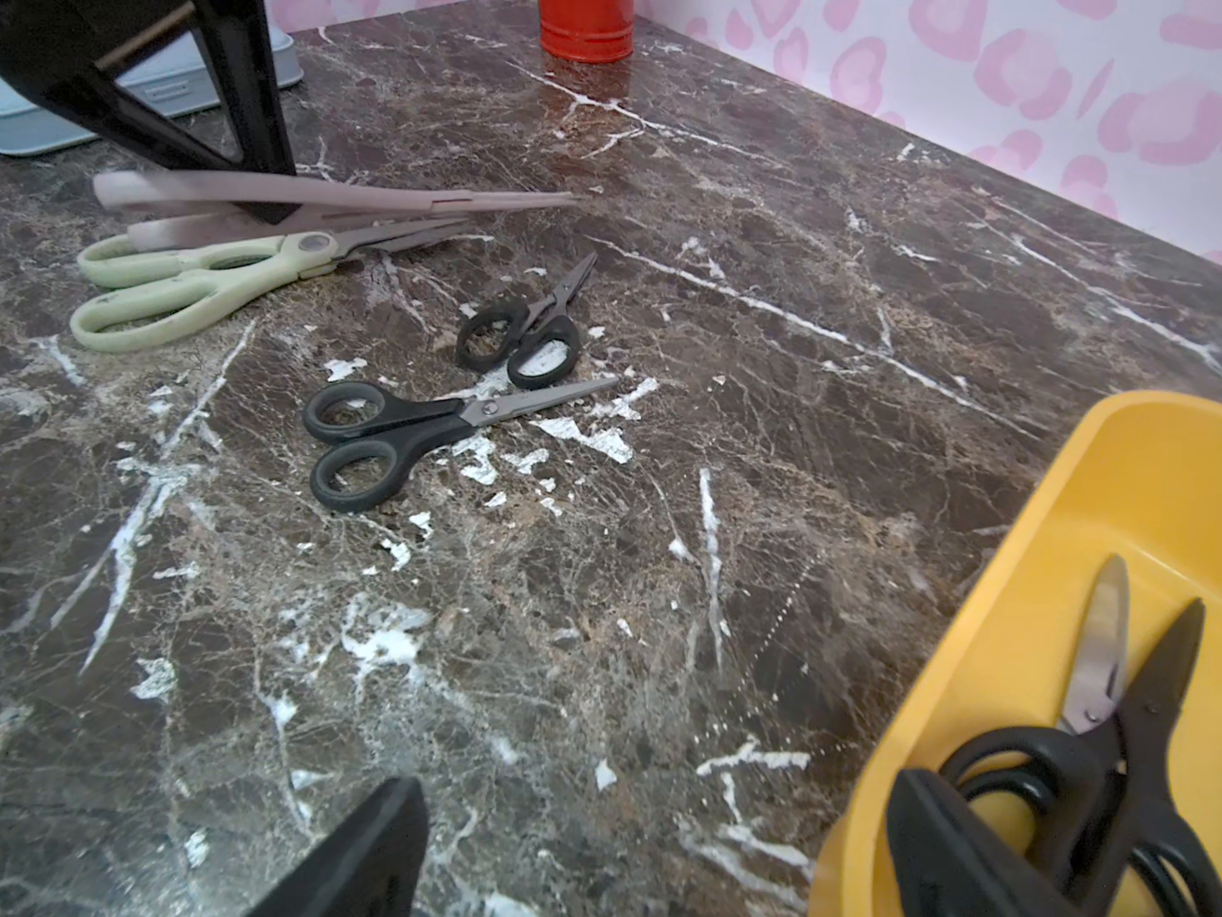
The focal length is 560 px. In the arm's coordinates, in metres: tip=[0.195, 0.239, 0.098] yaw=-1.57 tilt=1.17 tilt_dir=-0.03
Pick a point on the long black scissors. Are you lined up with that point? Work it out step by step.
Long black scissors: pixel (534, 326)
Going straight down, the gripper lands at: (629, 888)
Gap right in the picture ≈ -0.059 m
Gap up in the picture ≈ 0.232 m
Picture right, in the arm's axes = (cos(yaw), sin(yaw)) = (cos(-1.57), sin(-1.57)) = (0.001, -1.000)
Picture up, in the arm's axes = (-sin(yaw), cos(yaw)) = (1.000, 0.001)
Move = gap right * picture right + gap up * picture up = -0.059 * (0.001, -1.000) + 0.232 * (1.000, 0.001) = (0.232, 0.059) m
New position = tip + move = (0.195, 0.239) + (0.232, 0.059) = (0.427, 0.298) m
Length of the move = sqrt(0.232^2 + 0.059^2) = 0.239 m
Lined up (within 0.02 m)? 0.239 >= 0.02, so no
